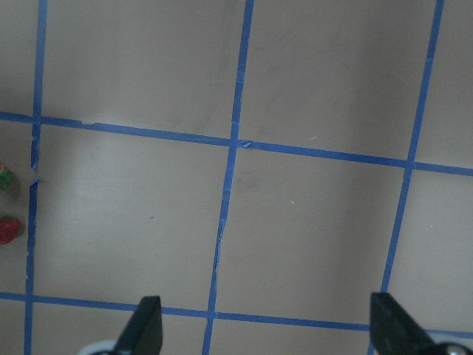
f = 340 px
### Tool tip moves 610 mm along its heading. Still short of the red strawberry afterwards? Return a boolean.
False

### Relative to my gripper, is the red strawberry on the left or the right?
Left.

